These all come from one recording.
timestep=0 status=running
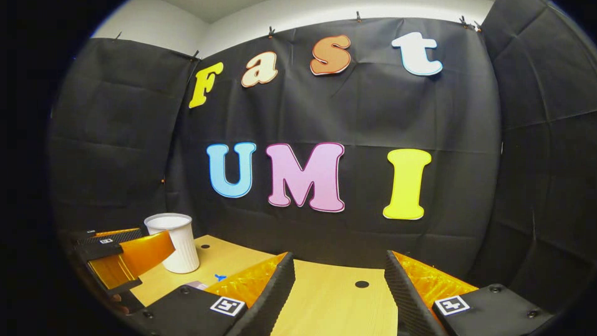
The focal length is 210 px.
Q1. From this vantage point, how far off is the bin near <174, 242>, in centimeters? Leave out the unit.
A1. 59.6

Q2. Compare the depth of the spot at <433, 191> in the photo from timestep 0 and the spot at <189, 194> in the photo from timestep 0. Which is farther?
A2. spot at <189, 194> in the photo from timestep 0

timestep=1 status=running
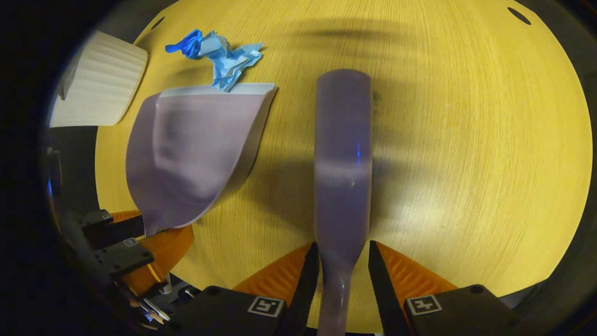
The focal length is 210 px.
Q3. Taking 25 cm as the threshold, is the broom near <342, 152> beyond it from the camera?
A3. No

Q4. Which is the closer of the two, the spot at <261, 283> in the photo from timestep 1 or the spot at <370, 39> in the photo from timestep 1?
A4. spot at <261, 283> in the photo from timestep 1

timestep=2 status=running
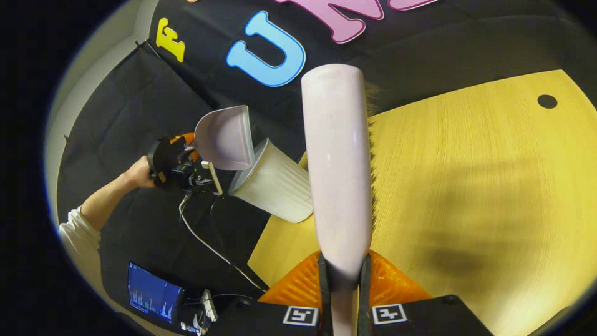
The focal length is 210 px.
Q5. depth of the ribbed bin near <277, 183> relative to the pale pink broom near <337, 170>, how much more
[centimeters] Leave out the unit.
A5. 41.2

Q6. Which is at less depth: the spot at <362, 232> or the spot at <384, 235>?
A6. spot at <362, 232>

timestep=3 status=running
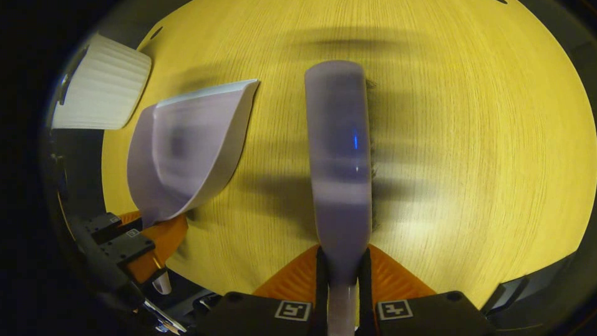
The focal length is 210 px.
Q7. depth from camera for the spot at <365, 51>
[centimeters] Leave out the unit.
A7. 14.5

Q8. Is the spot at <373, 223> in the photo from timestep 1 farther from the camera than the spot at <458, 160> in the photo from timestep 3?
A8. Yes

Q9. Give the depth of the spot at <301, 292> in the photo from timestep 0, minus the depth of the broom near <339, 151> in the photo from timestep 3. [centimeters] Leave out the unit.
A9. 50.4

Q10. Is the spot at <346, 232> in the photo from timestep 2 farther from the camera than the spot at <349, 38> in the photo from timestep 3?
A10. No

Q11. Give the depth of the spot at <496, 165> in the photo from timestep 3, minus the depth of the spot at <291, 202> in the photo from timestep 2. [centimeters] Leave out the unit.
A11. -42.9

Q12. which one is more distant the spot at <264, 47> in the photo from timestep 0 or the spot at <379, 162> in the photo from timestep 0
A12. spot at <264, 47> in the photo from timestep 0

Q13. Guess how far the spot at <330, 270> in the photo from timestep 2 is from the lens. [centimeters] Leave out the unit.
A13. 10.6

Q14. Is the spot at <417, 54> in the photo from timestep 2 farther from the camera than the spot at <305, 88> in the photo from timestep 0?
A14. No

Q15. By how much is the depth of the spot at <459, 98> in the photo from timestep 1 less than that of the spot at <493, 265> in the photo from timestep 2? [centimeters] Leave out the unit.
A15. 2.6

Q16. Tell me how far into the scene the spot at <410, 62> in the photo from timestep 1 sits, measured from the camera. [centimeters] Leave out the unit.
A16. 13.1

